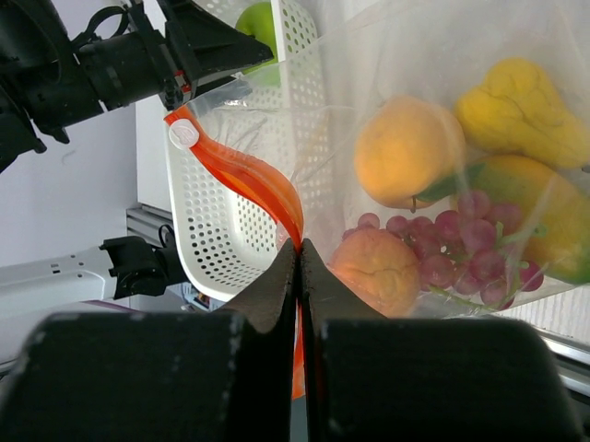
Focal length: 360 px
Q: What is the distance between the camera and point <219, 63>?
A: Roughly 33.5 centimeters.
Q: Can you tell how far point <182, 193> is from the camera?
A: Roughly 50.3 centimeters.
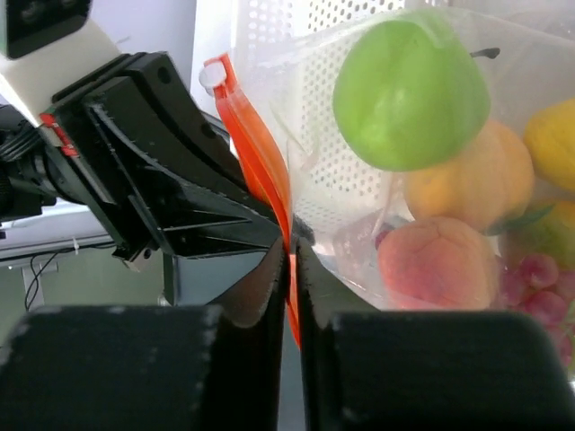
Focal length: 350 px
Q: What is the distance between the camera and point <50, 35>?
A: Roughly 14.6 centimeters.
Q: Can you tell how far point <393, 37> is from the camera?
A: Roughly 16.3 centimeters.
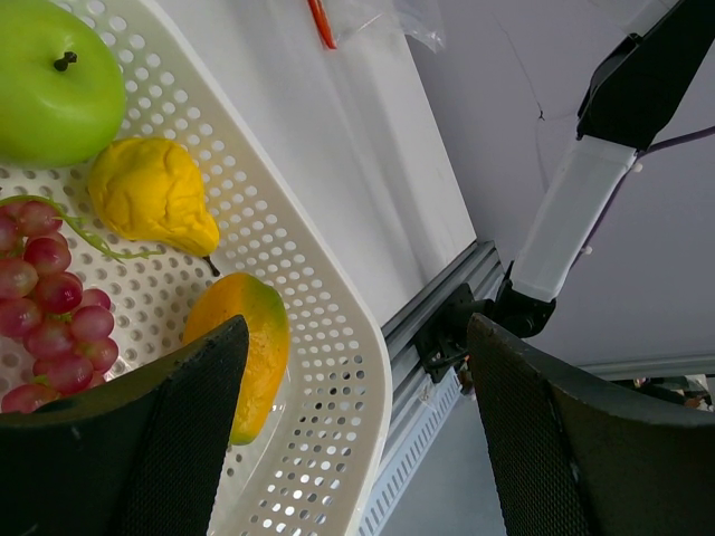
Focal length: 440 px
Q: What is the distance between the camera and point <29, 260>?
A: Roughly 19.5 centimeters.
Q: Can you tell how far point <571, 497> is from the camera?
A: Roughly 7.6 centimeters.
